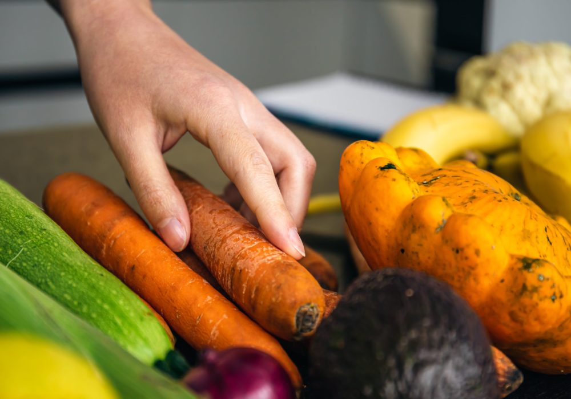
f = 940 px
Prompt: Could you tell me the width of the yellow banana @ 449,132? A rough figure will do. Tell me briefly.
Response: About 0.04 m, judging by the image.

Prompt: Any idea how wide the orange carrot @ 153,269 is? A rough figure will do. Tell me briefly.
Response: 0.03 m

Prompt: Please report the distance between the lens and the white paper. A rough figure will do. Tell me briefly.
Response: I'd say 1.00 m.

Prompt: Which is farther out, the yellow banana @ 449,132 or the orange carrot @ 153,269? Tell me briefly.
Response: The yellow banana is deeper.

